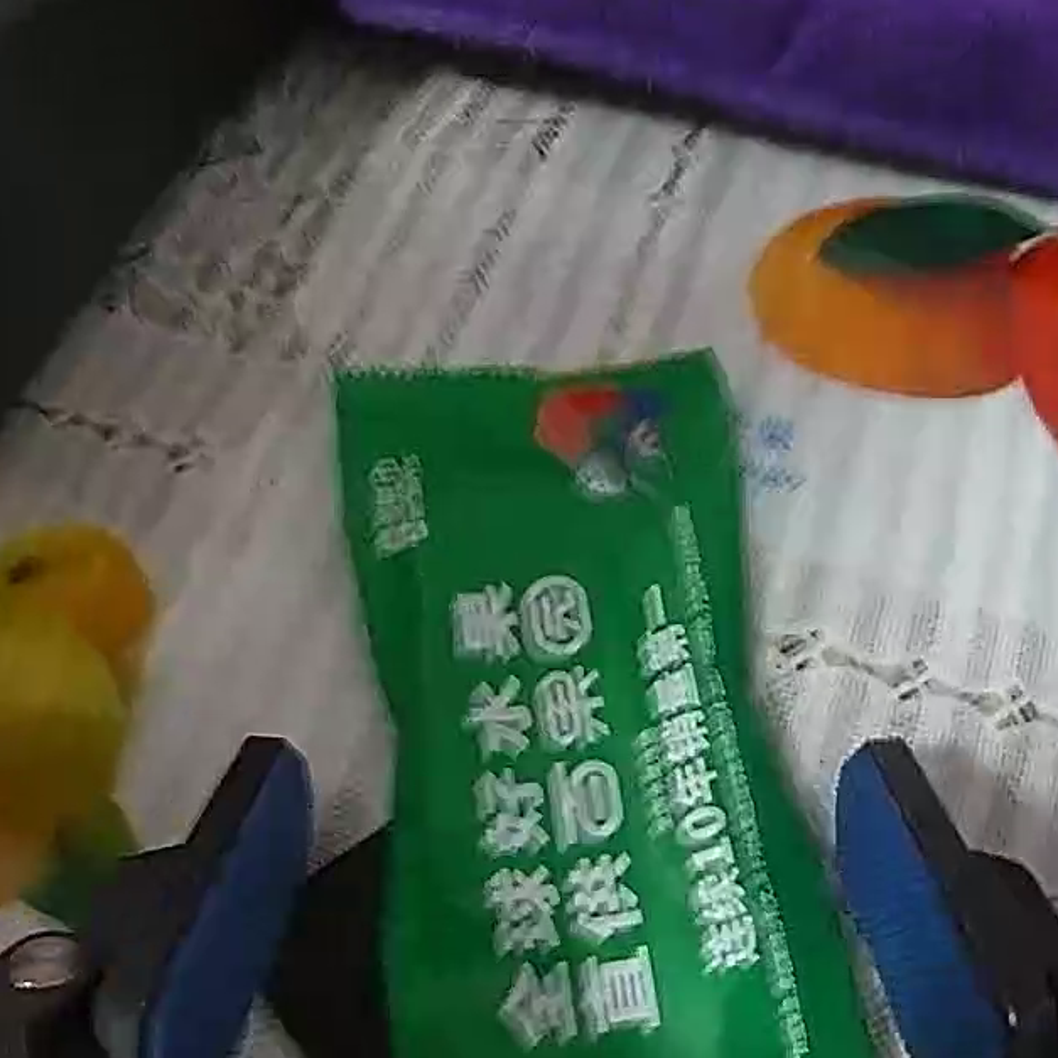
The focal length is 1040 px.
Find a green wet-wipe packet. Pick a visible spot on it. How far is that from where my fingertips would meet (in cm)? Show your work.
Where the fingertips would meet: pixel (581, 779), depth ≈ 12.9 cm
Green wet-wipe packet: pixel (630, 1040), depth ≈ 10.6 cm
Ahead = object depth - fingertip depth = 10.6 - 12.9 = -2.3 cm
Right of the fingertips ≈ 0.5 cm
Down from the fingertips ≈ 2.5 cm
Distance = sqrt(ahead^2 + right^2 + down^2) = sqrt((-2.3)^2 + 0.5^2 + 2.5^2) = 3.4 cm
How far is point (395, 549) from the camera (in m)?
0.14
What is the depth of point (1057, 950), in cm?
7.5
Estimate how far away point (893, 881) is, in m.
0.10
